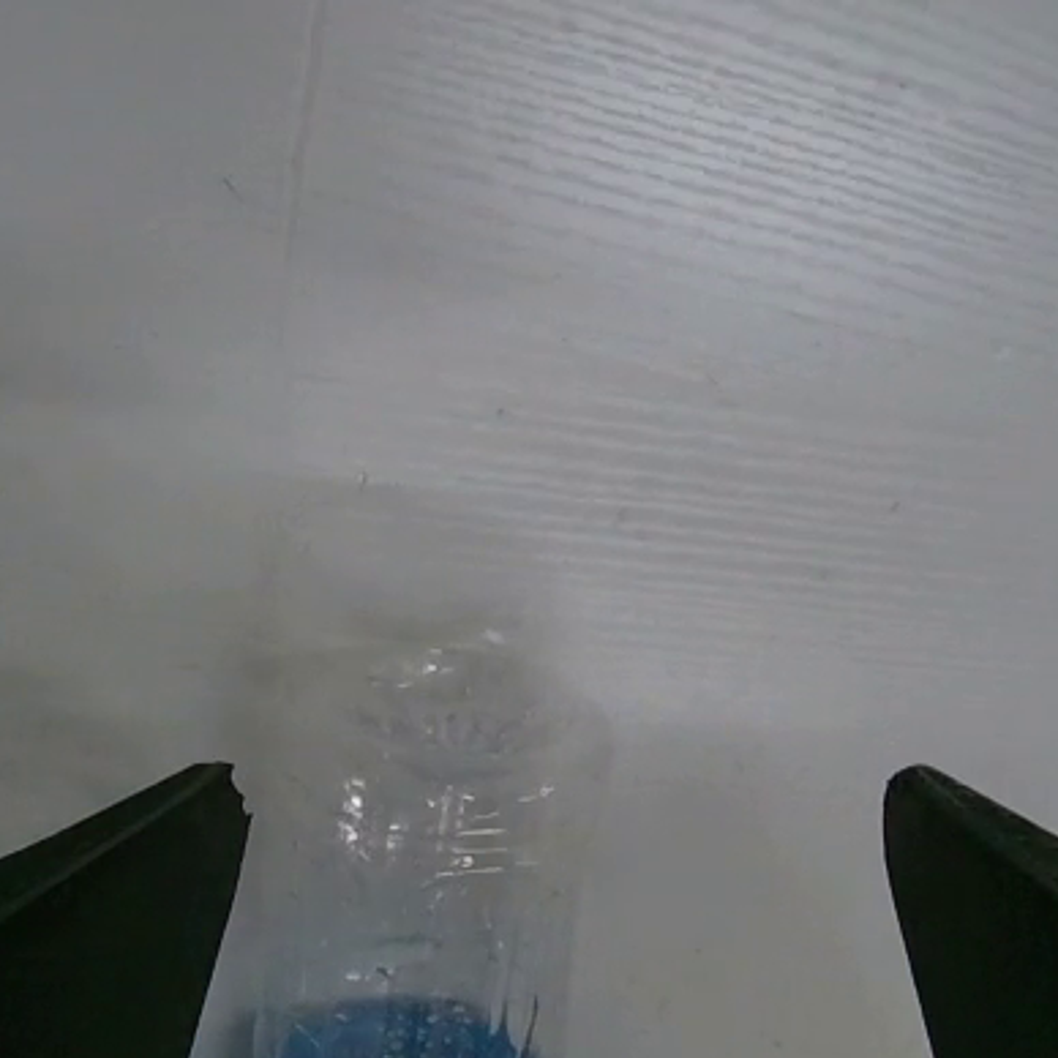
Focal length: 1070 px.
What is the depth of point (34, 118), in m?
0.180
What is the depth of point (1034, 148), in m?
0.221
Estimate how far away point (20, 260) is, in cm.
18.7
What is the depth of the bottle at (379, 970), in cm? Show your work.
Actual size ≈ 7.5 cm
Opposite edges: (266, 954), (565, 998)
Apparent size = √((565 - 266)² + (998 - 954)²) = 302 px
Depth = focal length · actual size / apparent size = 1070 · 7.5 / 302 = 26.6 cm
